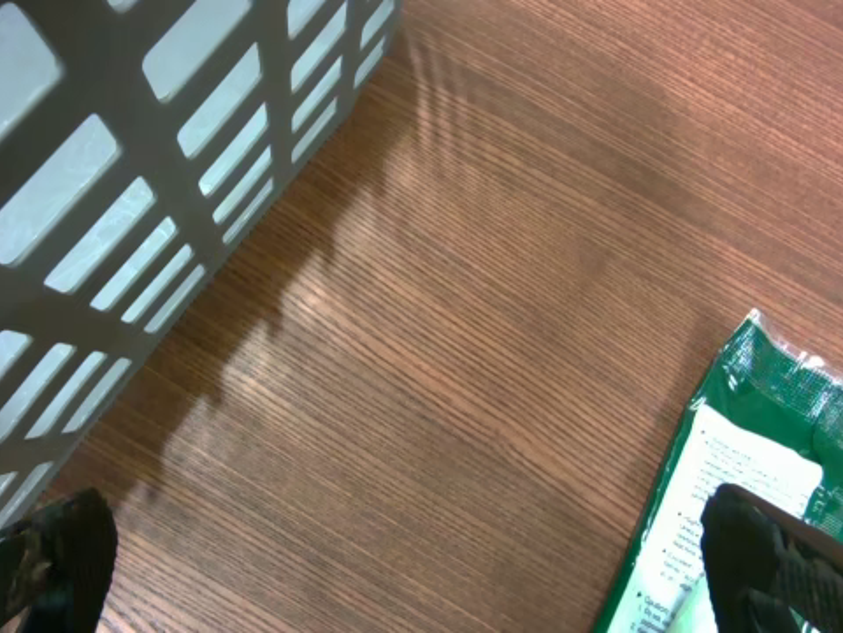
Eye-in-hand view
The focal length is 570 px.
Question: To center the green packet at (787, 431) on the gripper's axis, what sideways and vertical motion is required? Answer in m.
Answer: The gripper should go 0.152 m right and 0.070 m down.

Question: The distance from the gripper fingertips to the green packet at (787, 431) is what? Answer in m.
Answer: Looks like 0.204 m.

